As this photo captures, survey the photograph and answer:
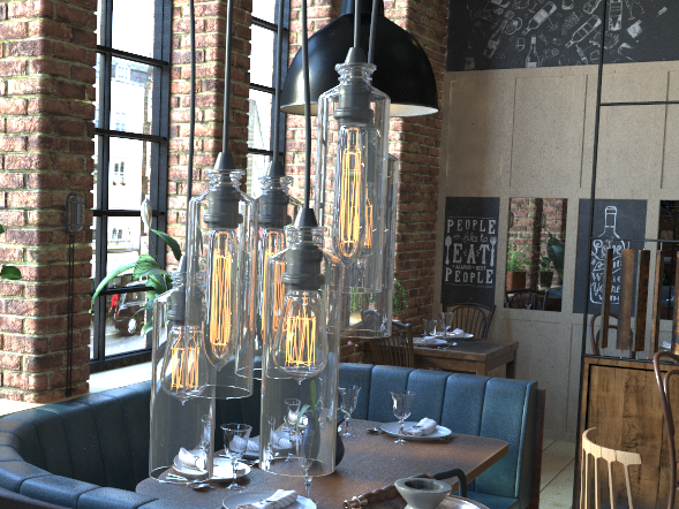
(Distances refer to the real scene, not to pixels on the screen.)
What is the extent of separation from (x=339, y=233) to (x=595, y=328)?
6274mm

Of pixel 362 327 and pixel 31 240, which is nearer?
pixel 362 327

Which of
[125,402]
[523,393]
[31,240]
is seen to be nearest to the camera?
[31,240]

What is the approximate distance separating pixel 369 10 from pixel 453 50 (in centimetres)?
423

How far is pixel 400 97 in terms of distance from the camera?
3217 mm

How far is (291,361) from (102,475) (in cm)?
266

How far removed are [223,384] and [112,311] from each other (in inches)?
133

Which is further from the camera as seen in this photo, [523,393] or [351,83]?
[523,393]

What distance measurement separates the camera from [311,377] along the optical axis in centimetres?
101

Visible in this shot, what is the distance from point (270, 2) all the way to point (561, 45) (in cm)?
244

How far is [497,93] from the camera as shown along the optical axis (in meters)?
7.35

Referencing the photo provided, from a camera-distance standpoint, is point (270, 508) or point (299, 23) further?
point (299, 23)

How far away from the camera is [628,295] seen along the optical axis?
5.34 m

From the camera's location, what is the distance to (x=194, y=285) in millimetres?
1095

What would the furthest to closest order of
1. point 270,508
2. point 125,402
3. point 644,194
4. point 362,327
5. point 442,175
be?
point 442,175 > point 644,194 > point 125,402 > point 270,508 > point 362,327

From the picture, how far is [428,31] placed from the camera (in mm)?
7105

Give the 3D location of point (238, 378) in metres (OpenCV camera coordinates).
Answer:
(-0.11, 0.13, 1.10)

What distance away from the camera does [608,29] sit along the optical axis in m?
7.08

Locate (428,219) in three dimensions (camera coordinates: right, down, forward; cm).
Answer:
(61, -24, 733)

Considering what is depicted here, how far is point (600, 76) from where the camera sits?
5350 mm

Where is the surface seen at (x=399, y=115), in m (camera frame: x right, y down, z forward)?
(0.20, -0.48, 3.65)

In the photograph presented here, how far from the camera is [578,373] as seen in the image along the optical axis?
718cm

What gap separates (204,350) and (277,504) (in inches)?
75.9
